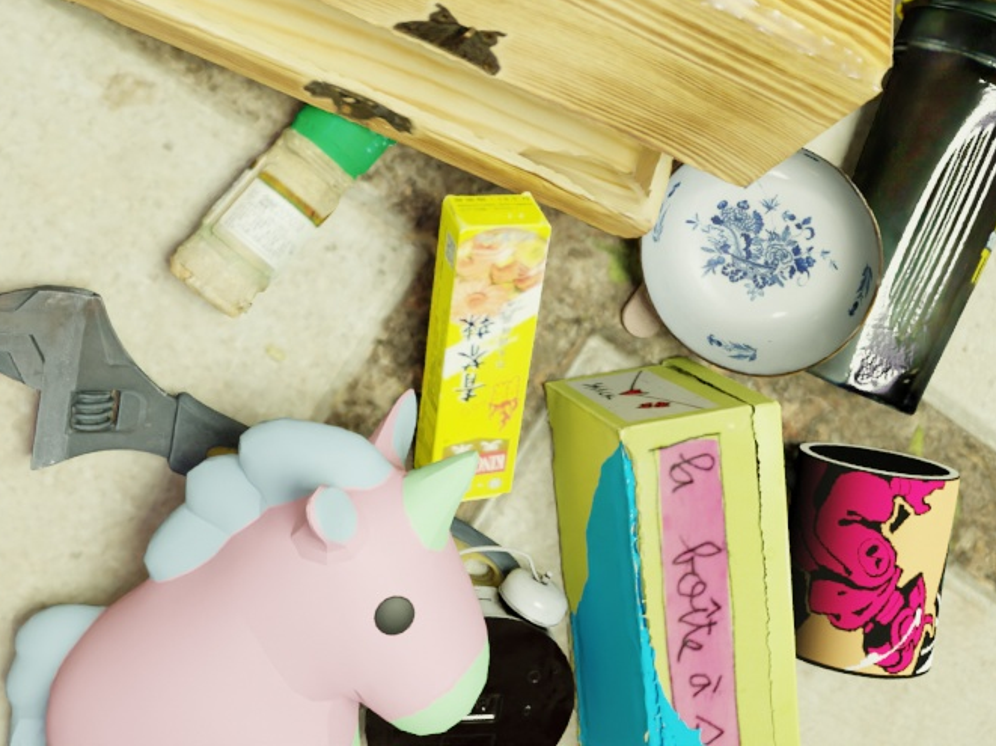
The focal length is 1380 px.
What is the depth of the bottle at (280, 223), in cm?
59.6
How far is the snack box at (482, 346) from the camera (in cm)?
60.8
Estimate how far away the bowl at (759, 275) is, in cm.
66.3
